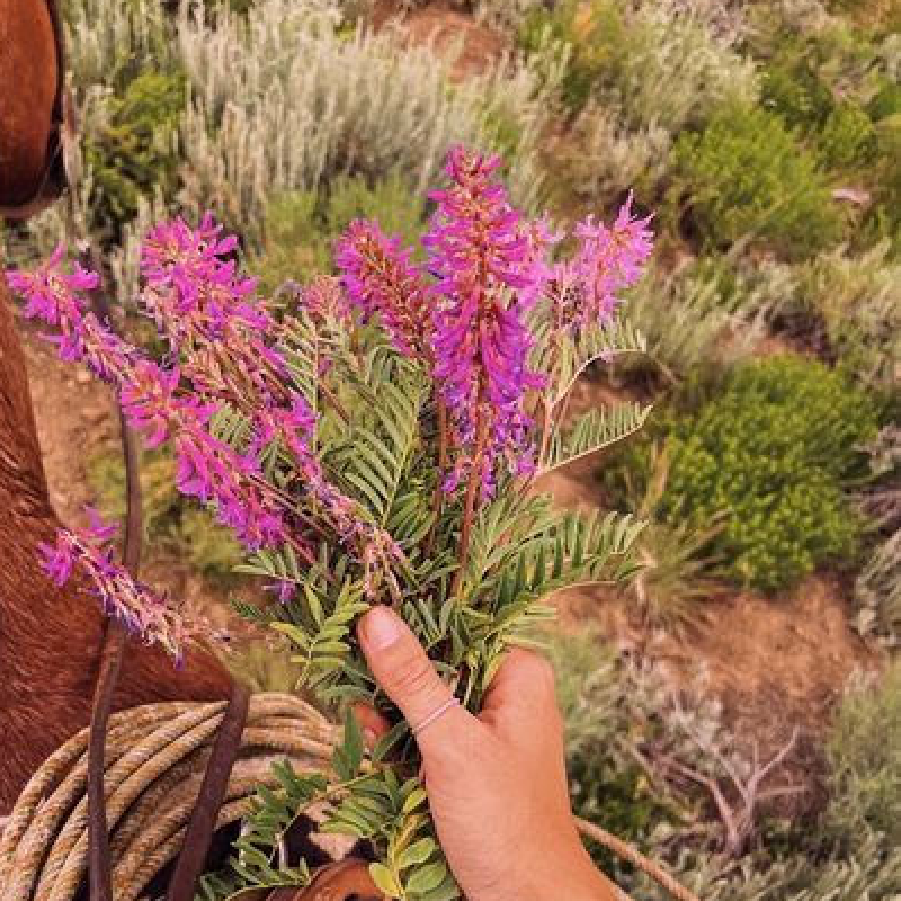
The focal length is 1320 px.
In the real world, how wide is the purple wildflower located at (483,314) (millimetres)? 37mm
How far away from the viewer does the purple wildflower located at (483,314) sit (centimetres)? 47.4cm
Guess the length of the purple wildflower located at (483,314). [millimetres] 124mm
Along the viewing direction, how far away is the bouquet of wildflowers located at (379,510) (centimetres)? 56.7cm
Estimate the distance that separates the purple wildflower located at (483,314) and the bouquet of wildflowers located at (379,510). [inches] 4.7in
